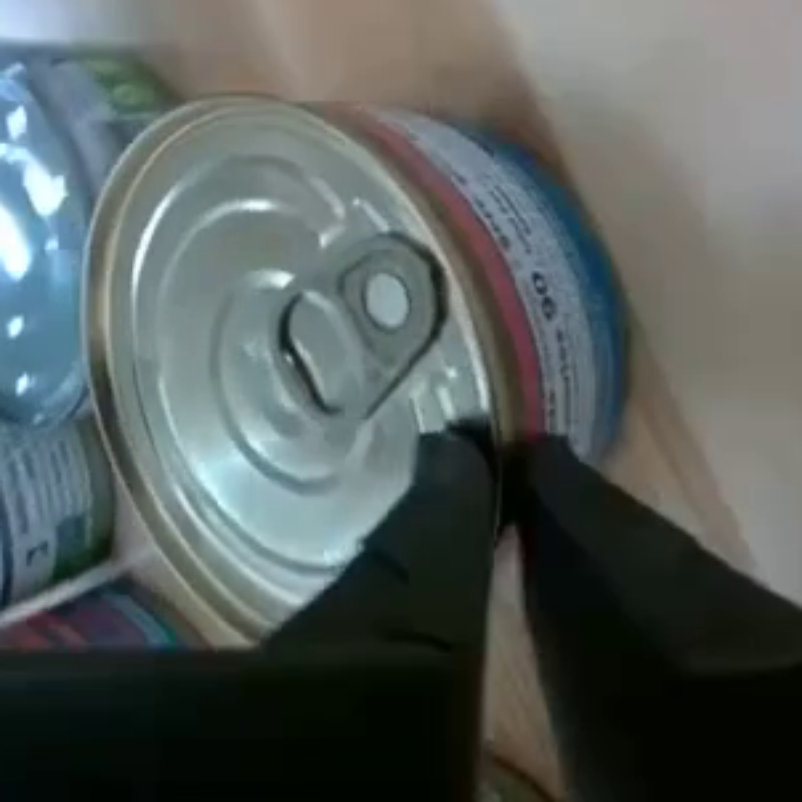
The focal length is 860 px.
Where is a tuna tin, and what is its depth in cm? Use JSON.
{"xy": [312, 327], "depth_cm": 11.9}
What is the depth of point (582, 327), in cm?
12.0
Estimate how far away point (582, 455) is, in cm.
12.1
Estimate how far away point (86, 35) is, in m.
0.19
